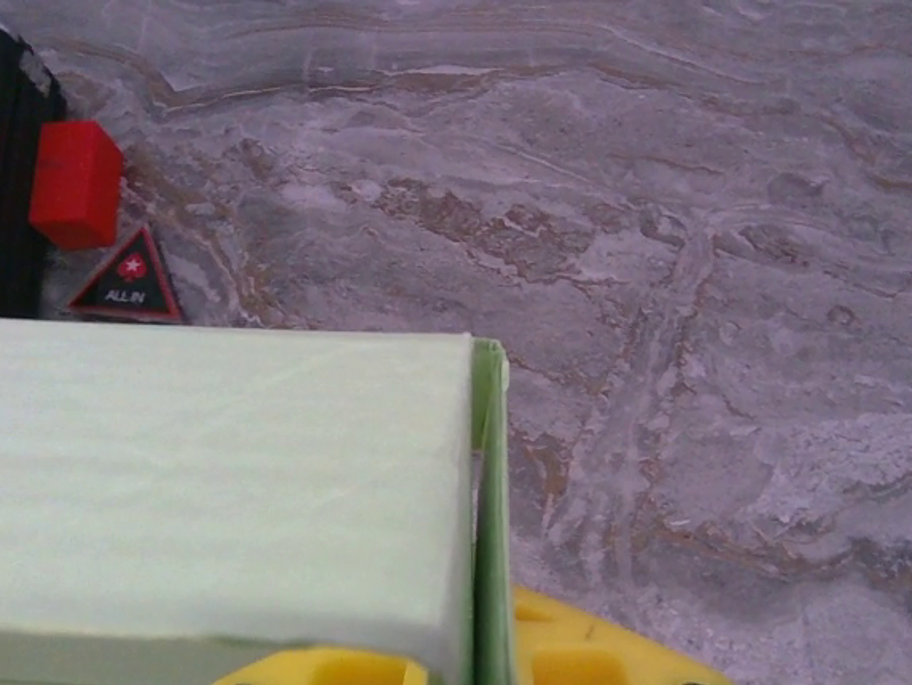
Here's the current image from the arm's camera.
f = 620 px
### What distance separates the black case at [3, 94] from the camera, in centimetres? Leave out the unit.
30.4

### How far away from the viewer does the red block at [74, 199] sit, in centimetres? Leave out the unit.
31.7

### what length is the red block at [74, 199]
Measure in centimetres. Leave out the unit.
6.8

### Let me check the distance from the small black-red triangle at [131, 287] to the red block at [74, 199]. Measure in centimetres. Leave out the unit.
5.1

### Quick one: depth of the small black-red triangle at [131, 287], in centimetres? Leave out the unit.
32.7

